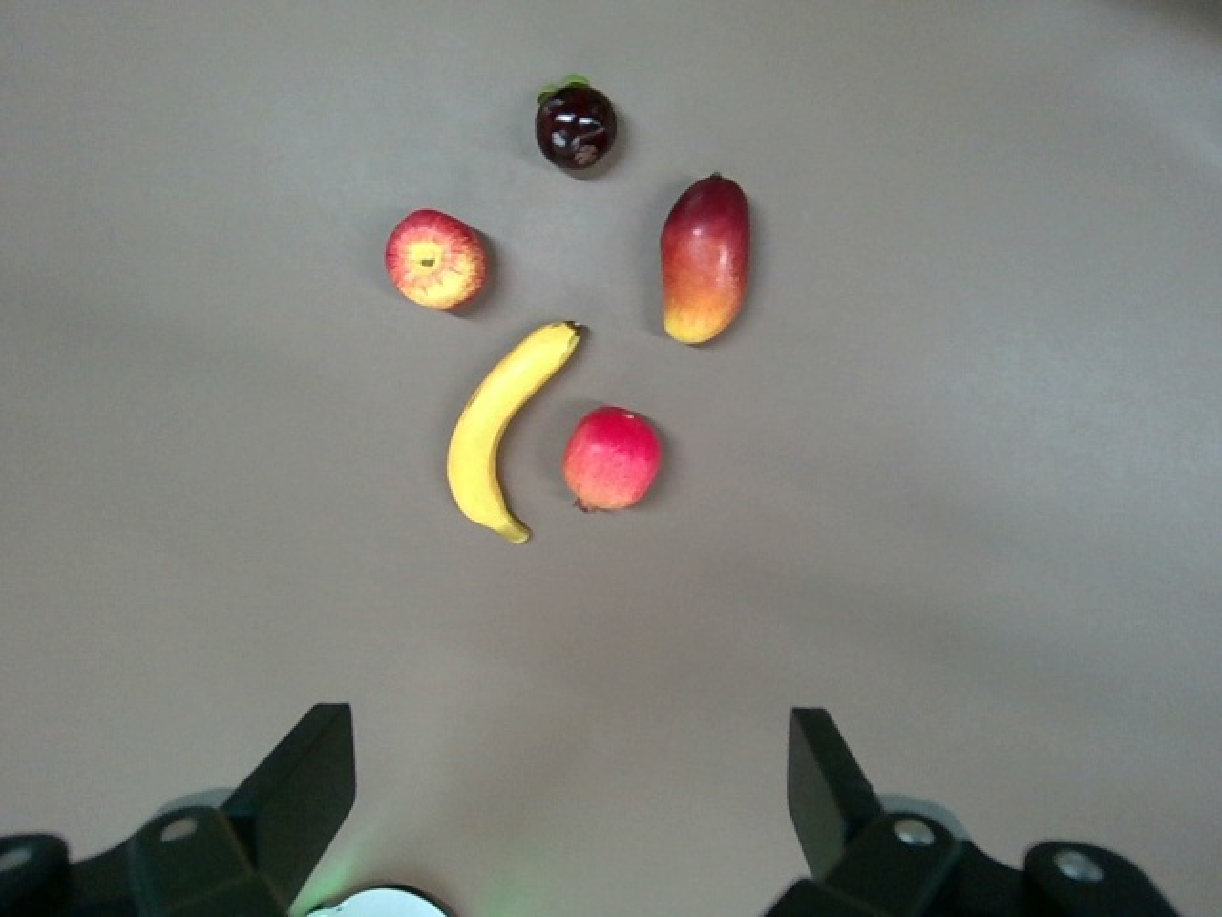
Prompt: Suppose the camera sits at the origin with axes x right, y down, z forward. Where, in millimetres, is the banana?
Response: [-118, 5, 605]

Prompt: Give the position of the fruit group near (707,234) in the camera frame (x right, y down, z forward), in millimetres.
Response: [65, -167, 530]

